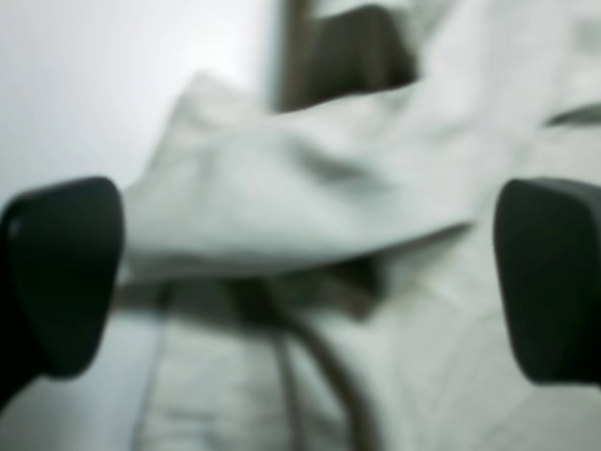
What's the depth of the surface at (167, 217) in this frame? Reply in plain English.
About 16.7 centimeters.
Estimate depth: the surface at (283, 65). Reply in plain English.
I'd say 23.7 centimeters.
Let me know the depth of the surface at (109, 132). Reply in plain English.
The camera is 21.1 centimeters from the surface at (109, 132).
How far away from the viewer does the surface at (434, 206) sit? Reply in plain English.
I'd say 17.4 centimeters.
